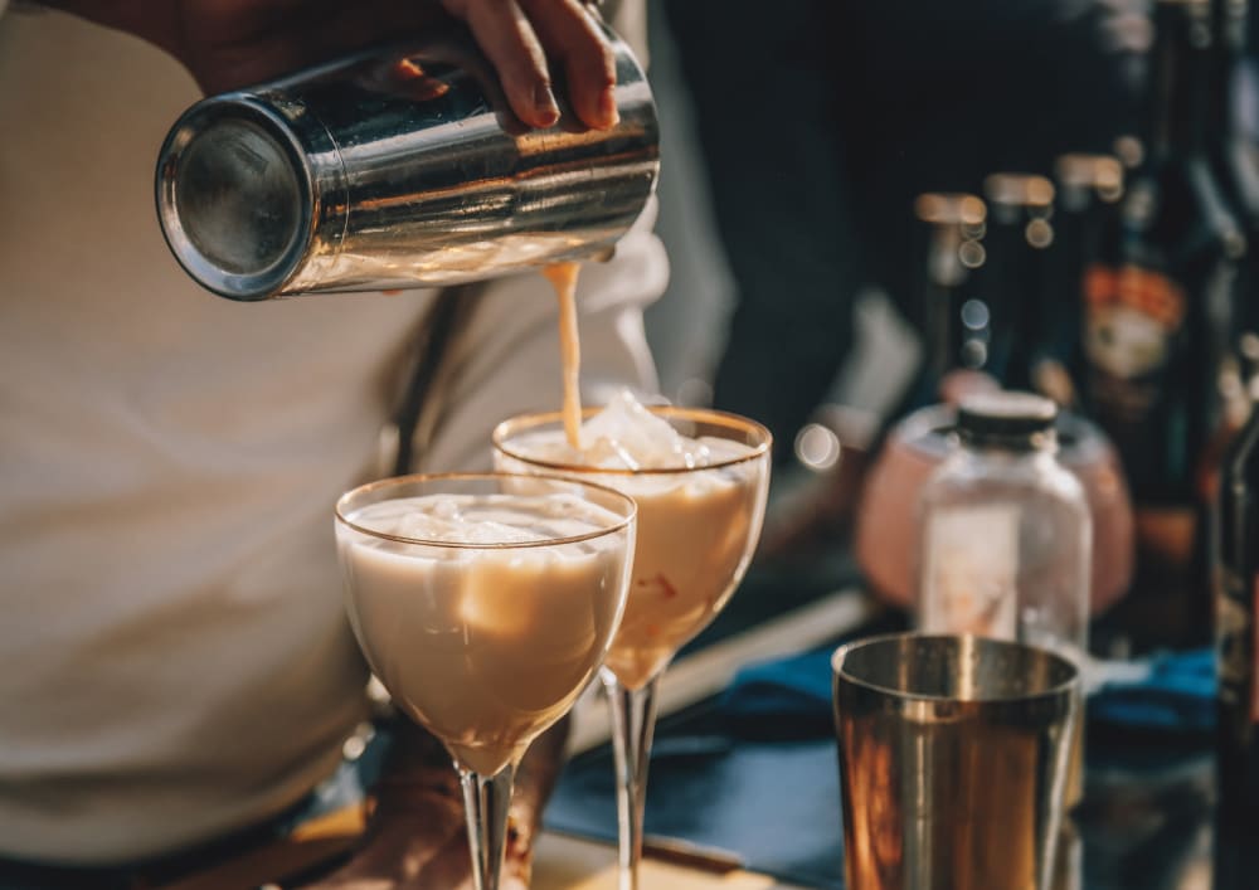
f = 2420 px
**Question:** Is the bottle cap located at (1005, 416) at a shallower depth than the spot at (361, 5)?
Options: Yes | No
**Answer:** No

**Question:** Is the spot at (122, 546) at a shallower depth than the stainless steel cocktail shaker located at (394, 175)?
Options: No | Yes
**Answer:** No

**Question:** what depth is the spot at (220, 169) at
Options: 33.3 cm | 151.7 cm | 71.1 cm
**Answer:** 71.1 cm

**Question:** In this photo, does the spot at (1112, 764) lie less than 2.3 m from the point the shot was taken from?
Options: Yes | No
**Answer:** Yes

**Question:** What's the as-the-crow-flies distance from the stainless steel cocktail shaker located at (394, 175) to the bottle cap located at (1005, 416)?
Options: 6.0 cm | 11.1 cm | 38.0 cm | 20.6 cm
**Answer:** 38.0 cm

